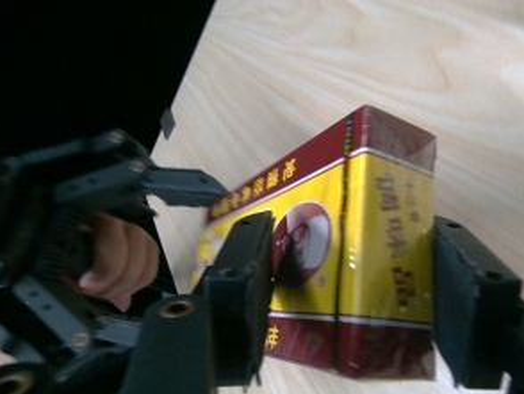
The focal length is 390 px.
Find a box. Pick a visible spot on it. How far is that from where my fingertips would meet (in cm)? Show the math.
Where the fingertips would meet: at (337, 236), depth ≈ 11.2 cm
Box: at (346, 191), depth ≈ 8.6 cm
Forward = object depth − fingertip depth = 8.6 − 11.2 = -2.6 cm
Right of the fingertips ≈ 0.0 cm
Down from the fingertips ≈ -1.1 cm
Total distance = √(forward² + right² + down²) = √((-2.6)² + 0.0² + (-1.1)²) = 2.8 cm
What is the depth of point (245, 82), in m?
0.328
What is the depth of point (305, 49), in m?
0.268
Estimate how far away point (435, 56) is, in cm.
18.2
